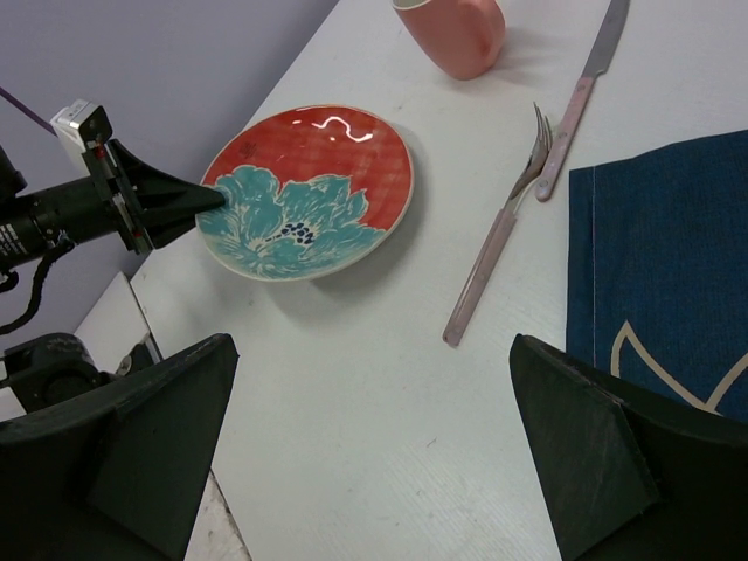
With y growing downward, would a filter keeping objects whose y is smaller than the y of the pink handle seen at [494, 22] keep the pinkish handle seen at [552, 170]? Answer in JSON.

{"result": "no"}

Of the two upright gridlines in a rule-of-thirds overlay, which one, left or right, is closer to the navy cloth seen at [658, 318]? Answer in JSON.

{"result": "right"}

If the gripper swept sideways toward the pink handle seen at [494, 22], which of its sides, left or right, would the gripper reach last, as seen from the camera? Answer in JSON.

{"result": "right"}

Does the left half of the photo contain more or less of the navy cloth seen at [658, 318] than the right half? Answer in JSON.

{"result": "less"}

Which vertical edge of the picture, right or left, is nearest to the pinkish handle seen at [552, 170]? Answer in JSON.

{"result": "right"}

